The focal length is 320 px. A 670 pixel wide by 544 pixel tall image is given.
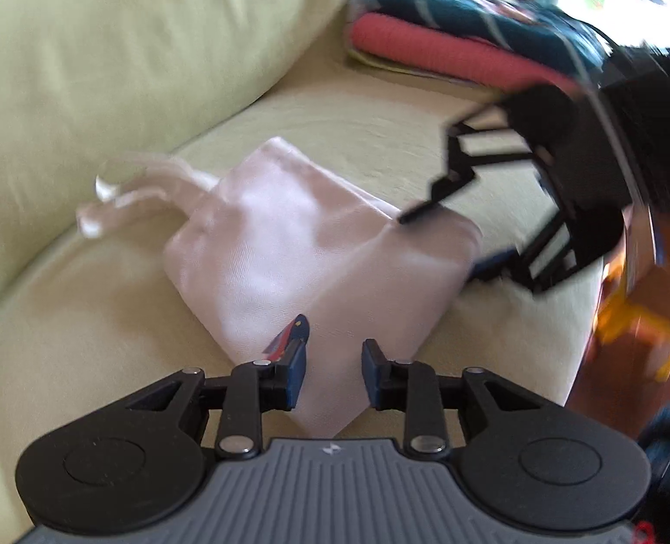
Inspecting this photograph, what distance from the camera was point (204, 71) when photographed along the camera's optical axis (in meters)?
0.404

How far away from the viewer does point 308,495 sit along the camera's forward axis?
4.8 cm

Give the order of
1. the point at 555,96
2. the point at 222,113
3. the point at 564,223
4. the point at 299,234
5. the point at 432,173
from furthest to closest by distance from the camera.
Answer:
the point at 222,113 → the point at 432,173 → the point at 299,234 → the point at 564,223 → the point at 555,96

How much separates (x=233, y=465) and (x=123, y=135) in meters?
0.470

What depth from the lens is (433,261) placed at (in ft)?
0.682

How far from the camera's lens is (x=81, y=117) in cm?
29.5

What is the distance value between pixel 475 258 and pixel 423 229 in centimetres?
4.1

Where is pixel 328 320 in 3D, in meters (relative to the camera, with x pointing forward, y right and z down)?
(0.192, -0.004, 0.028)

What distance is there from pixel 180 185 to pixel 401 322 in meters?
0.216

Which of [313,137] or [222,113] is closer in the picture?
[313,137]

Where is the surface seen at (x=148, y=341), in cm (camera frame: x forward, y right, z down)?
(23.1, -15.2, 5.7)

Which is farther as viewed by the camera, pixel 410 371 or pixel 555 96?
pixel 555 96

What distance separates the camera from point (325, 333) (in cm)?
18.4

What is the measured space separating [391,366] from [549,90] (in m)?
0.192

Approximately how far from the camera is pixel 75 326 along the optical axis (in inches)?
9.90

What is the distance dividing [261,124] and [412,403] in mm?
459

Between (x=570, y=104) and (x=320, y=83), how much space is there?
1.596ft

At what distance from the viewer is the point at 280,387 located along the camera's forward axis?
0.099 meters

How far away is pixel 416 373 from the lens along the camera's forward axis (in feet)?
0.309

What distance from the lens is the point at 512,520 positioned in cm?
3.8

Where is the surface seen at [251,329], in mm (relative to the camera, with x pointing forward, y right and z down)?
(208, -55, 38)

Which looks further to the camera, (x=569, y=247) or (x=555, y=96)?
(x=569, y=247)

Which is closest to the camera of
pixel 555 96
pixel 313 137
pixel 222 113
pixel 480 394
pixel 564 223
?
pixel 480 394
